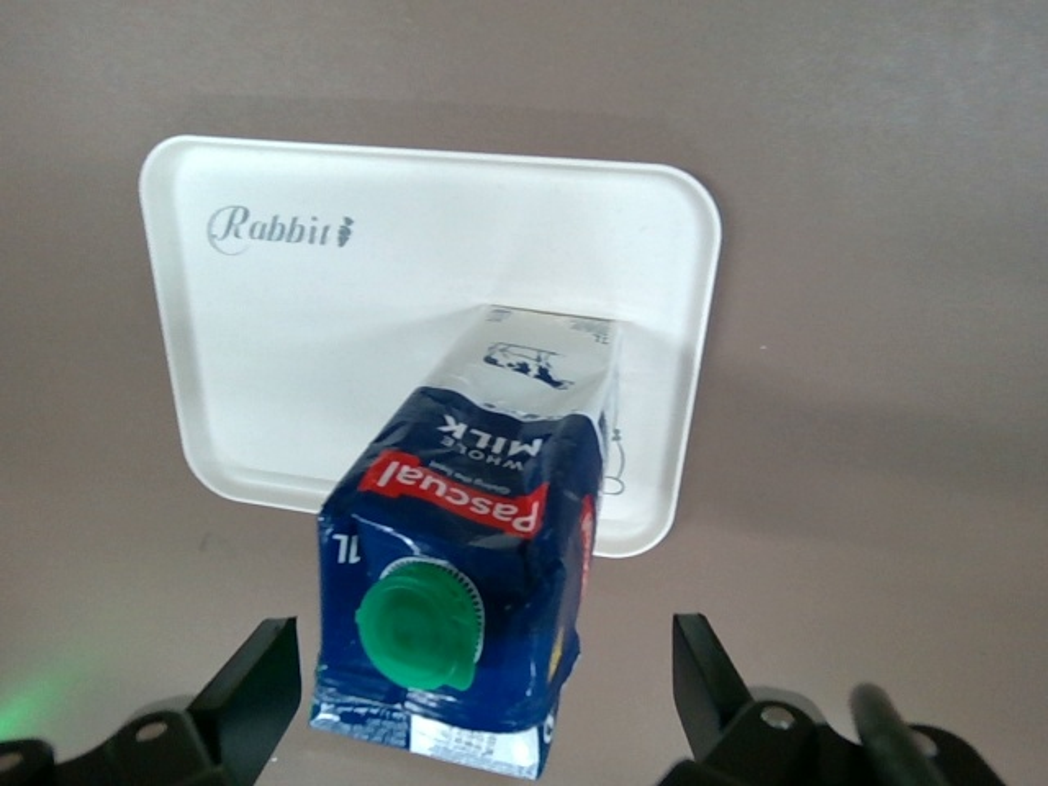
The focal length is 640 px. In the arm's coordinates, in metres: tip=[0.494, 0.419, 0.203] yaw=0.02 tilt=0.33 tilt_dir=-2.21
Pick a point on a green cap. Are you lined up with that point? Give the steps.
Green cap: pixel (420, 621)
Spot straight below the gripper: (486, 626)
Gap right in the image ~ -0.016 m
Gap up in the image ~ 0.002 m
Image right, in the arm's axes = (cos(yaw), sin(yaw)) = (cos(0.02), sin(0.02)) = (1.000, 0.020)
Image up, in the arm's axes = (-sin(yaw), cos(yaw)) = (-0.020, 1.000)
Move = gap right * image right + gap up * image up = -0.016 * (1.000, 0.020) + 0.002 * (-0.020, 1.000) = (-0.016, 0.002) m
Goal = tip + move = (0.494, 0.419) + (-0.016, 0.002) = (0.478, 0.421) m
Distance to move = sqrt((-0.016)**2 + 0.002**2) = 0.016 m
Lined up (within 0.02 m)? 0.016 < 0.02, so yes
